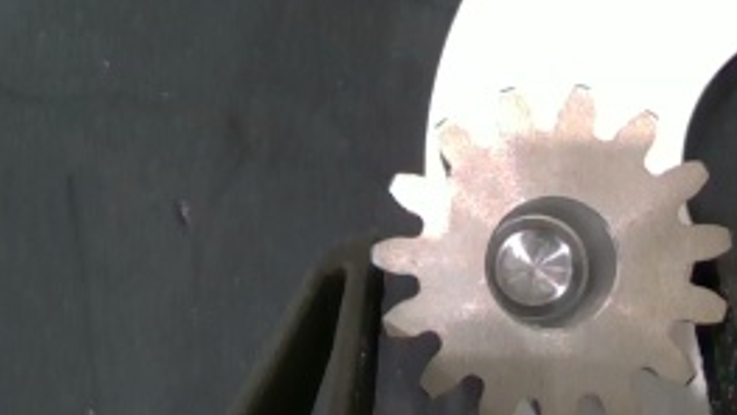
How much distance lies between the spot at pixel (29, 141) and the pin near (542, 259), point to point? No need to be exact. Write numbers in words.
Four inches.
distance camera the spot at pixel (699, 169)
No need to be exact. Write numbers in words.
Four inches.
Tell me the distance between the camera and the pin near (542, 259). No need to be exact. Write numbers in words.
Four inches.
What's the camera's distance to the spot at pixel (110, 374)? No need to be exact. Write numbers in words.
Seven inches.
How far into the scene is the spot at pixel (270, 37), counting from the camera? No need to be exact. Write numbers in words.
Seven inches.
